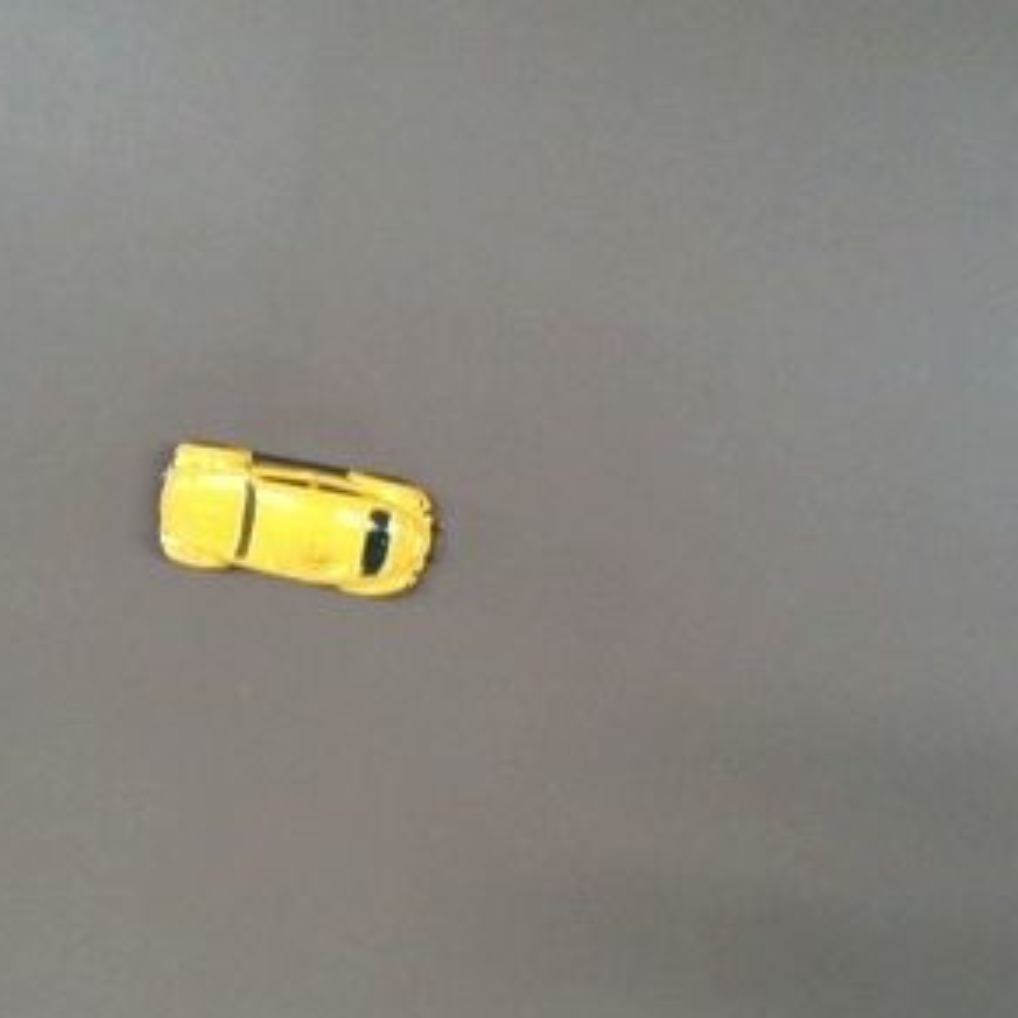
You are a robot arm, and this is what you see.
Prompt: Can you estimate how wide the yellow beetle car actually is?
Response: Around 1.7 in

Prompt: How much distance separates the camera from the yellow beetle car?
Response: Around 19.9 in

Prompt: Could you tell me how long the yellow beetle car is in the real world?
Response: Around 4.3 in

